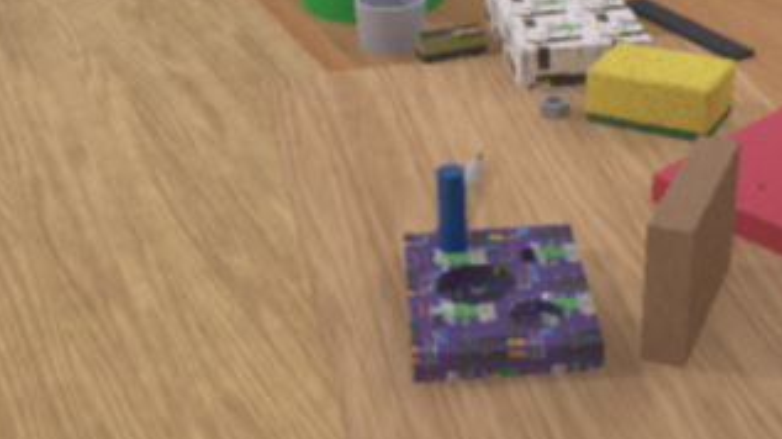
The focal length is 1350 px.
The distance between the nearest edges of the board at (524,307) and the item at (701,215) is 0.8 inches.
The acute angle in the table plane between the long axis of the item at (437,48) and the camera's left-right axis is 20 deg.
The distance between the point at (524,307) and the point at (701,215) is 4.3 inches.
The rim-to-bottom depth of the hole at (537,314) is 0.3 inches.
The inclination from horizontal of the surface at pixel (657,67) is 1 deg.
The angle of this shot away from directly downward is 61 deg.
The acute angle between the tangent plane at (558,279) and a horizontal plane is 0 deg.
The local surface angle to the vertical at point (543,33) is 90 deg.
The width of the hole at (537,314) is 1.1 inches.
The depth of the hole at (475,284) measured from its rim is 0.6 inches.
